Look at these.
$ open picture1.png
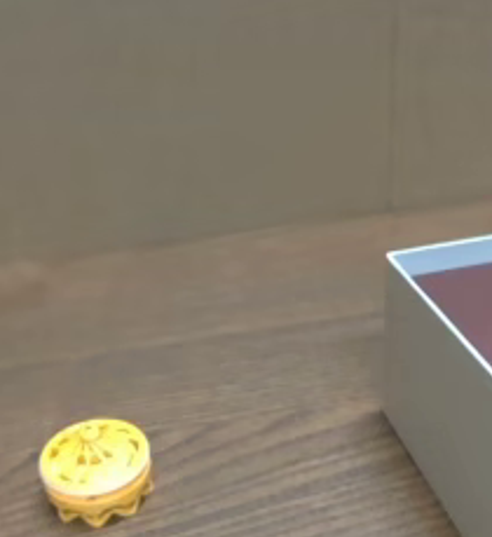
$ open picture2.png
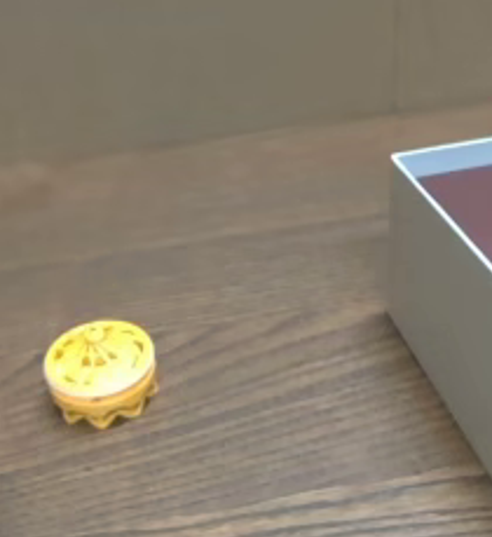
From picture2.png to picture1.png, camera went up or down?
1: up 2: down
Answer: 1
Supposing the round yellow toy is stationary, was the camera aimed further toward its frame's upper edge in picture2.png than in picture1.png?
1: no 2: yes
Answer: 1
